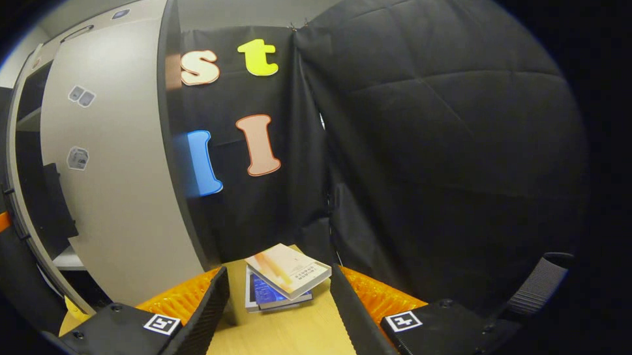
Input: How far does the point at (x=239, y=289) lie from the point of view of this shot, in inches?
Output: ~23.4 in
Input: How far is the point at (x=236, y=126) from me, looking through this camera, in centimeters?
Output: ~80.1 cm
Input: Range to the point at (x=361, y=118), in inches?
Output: ~29.6 in
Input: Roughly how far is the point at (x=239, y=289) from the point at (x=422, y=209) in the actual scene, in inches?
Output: ~28.2 in
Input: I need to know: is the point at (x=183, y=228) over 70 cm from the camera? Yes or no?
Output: No
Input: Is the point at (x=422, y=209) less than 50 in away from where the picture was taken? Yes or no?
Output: Yes
